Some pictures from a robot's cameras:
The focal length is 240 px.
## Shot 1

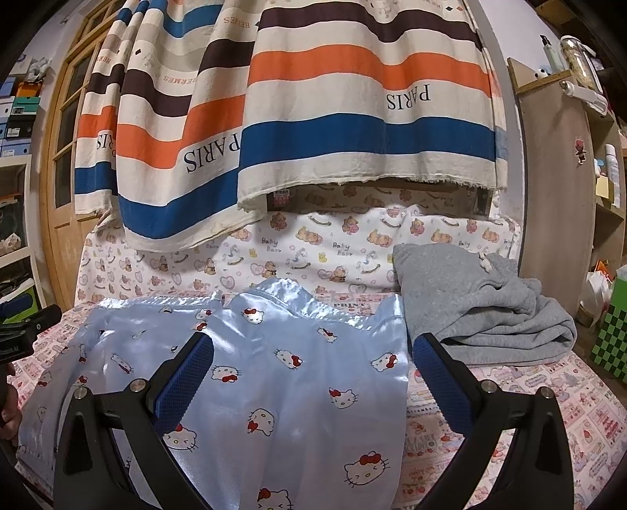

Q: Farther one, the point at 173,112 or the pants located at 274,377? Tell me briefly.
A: Farther: the point at 173,112
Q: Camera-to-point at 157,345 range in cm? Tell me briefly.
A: Close to 24.5 cm.
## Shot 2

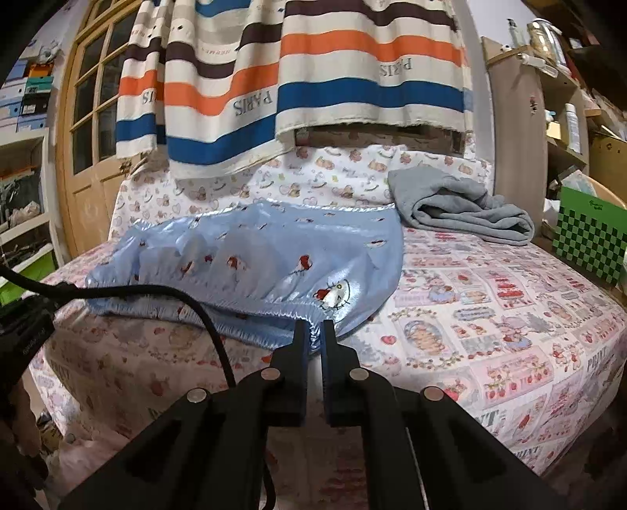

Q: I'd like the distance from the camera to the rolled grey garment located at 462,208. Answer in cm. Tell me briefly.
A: Estimated at 36.0 cm.
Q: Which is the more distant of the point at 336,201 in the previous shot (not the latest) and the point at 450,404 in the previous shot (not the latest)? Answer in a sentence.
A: The farther one is the point at 336,201 in the previous shot (not the latest).
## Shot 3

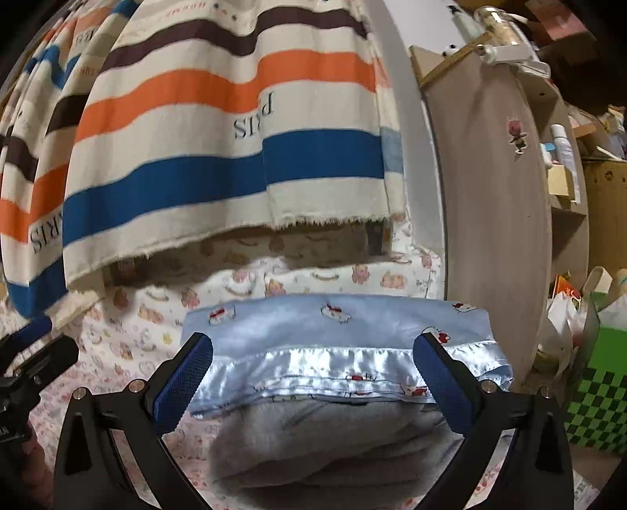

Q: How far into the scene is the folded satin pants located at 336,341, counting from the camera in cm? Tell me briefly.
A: I'd say 18.2 cm.
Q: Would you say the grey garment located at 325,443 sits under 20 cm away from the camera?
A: Yes
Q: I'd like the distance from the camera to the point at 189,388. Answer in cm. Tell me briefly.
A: The depth is 7.9 cm.
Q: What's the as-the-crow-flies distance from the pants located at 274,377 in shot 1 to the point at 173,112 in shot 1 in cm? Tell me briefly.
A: Estimated: 52.6 cm.
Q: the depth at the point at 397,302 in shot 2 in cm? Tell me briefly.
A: That's 18.8 cm.
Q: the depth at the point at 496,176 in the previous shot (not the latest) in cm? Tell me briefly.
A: Around 50.7 cm.
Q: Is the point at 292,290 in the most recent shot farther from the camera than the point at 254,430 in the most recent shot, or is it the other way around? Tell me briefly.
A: Probably the point at 292,290 in the most recent shot.
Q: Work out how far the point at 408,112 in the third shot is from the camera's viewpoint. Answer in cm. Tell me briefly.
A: Estimated at 36.4 cm.
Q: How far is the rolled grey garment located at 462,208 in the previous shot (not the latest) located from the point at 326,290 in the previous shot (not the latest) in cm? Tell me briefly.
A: Around 34.7 cm.
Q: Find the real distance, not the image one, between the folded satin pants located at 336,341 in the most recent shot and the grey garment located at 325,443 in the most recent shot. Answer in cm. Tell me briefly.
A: 8.1 cm or so.
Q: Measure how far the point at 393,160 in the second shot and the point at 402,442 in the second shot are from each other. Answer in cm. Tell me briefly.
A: Somewhere around 60.3 cm.
